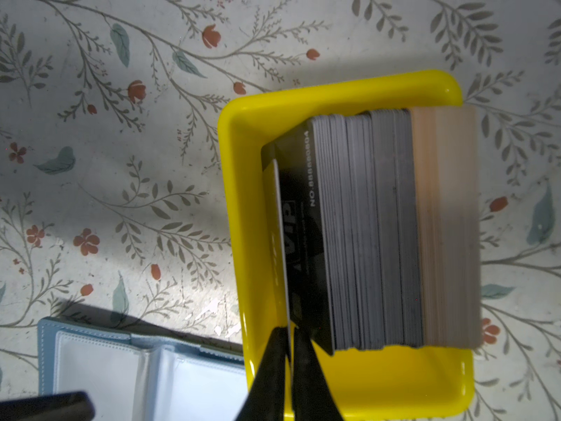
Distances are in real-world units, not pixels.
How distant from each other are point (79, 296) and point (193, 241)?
8.7 cm

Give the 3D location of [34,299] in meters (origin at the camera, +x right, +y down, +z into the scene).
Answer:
(-0.163, 0.055, 0.167)

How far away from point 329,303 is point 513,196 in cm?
12.0

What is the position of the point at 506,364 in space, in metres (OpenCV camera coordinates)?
(0.130, 0.083, 0.130)

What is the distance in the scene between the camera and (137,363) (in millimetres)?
159

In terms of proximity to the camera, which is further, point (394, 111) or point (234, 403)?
point (234, 403)

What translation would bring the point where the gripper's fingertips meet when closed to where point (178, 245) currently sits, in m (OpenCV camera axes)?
(-0.068, -0.029, 0.054)

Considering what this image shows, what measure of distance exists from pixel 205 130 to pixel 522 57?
0.573 ft

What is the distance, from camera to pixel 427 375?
107mm

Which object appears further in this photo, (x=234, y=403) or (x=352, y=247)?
(x=234, y=403)

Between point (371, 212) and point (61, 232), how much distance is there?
19.0 centimetres

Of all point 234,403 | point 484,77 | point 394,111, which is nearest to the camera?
point 394,111

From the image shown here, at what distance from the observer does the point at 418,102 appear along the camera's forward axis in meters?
0.091

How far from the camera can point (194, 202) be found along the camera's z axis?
0.477ft

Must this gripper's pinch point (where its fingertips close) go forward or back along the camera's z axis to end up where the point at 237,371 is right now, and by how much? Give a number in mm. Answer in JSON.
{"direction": "forward", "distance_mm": 50}

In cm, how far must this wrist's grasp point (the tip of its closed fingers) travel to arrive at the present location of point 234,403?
8.6

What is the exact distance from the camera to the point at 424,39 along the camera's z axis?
12.0cm

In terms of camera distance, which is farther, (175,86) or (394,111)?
(175,86)

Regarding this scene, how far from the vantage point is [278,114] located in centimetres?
10.0

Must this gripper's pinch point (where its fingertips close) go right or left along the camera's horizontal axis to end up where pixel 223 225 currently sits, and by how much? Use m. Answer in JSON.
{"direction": "left", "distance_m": 0.040}

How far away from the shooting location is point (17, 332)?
0.171m

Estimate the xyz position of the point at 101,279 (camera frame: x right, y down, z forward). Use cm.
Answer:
(-11.4, 4.1, 15.9)

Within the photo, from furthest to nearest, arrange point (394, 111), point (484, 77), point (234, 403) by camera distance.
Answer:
1. point (234, 403)
2. point (484, 77)
3. point (394, 111)

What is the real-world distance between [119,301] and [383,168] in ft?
0.569

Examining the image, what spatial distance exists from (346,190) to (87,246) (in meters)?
0.166

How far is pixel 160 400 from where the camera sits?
157mm

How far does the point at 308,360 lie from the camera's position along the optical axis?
2.97 inches
